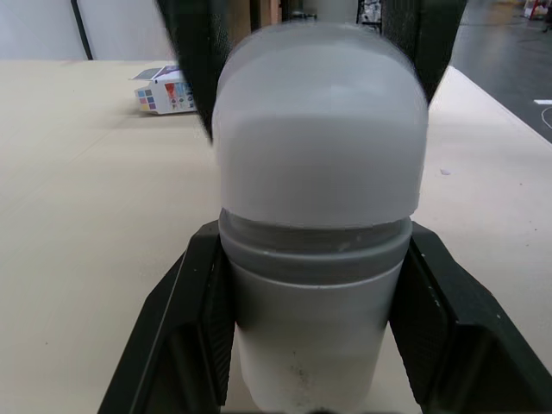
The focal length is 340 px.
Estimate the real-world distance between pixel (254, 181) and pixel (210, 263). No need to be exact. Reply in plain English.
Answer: Around 2 cm.
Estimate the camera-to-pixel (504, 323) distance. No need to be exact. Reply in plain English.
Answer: Close to 6 cm.
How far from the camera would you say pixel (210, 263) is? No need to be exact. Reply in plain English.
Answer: The camera is 7 cm from pixel (210, 263).
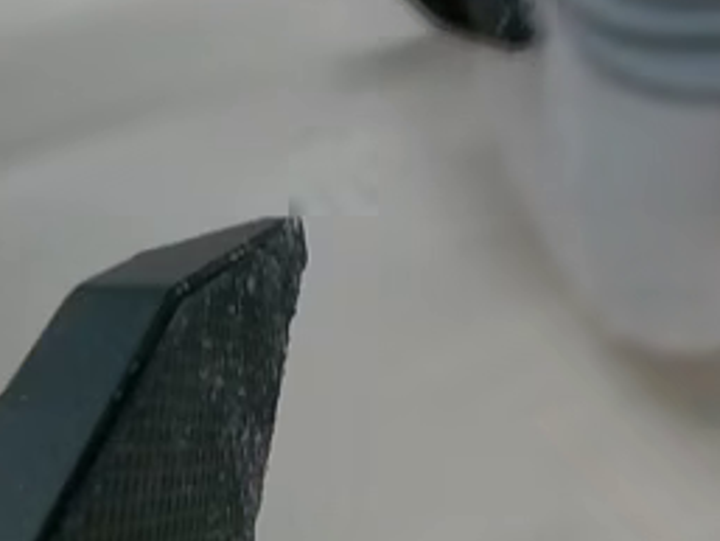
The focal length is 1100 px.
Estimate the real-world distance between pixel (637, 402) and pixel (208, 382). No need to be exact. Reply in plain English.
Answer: Around 10 cm.
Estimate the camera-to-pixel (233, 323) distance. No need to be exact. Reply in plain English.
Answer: Close to 9 cm.
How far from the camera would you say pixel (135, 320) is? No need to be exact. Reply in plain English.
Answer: The camera is 8 cm from pixel (135, 320).
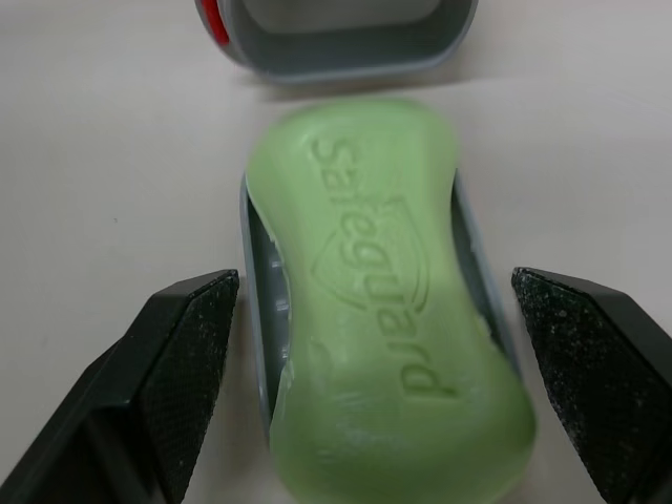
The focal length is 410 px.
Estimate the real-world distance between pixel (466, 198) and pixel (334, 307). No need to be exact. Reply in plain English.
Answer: Around 6 cm.
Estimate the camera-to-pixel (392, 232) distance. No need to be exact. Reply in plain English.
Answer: Close to 9 cm.
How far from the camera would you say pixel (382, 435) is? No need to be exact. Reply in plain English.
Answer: The camera is 6 cm from pixel (382, 435).
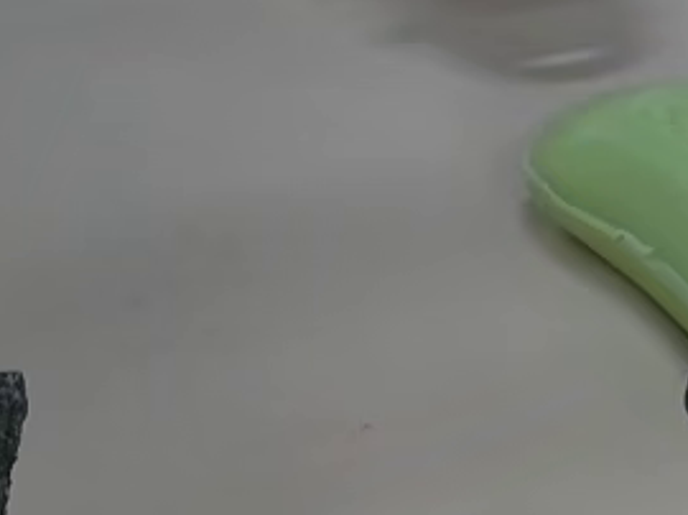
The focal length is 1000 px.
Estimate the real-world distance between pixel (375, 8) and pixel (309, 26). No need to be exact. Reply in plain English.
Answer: Around 2 cm.
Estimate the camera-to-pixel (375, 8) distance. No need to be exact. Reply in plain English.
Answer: Close to 26 cm.
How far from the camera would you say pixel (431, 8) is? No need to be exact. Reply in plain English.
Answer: The camera is 26 cm from pixel (431, 8).
